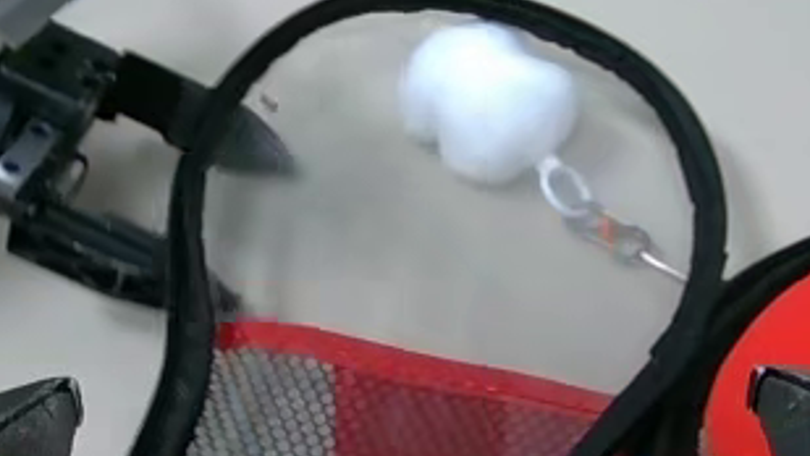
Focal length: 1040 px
[request] Does the white fluffy pompom at <496, 111> fit in 10 centimetres of space side to side? Return a boolean.
[reply] true
[request] distance from camera to the white fluffy pompom at <496, 111> in cm? Spell it out.
[reply] thirty-nine centimetres
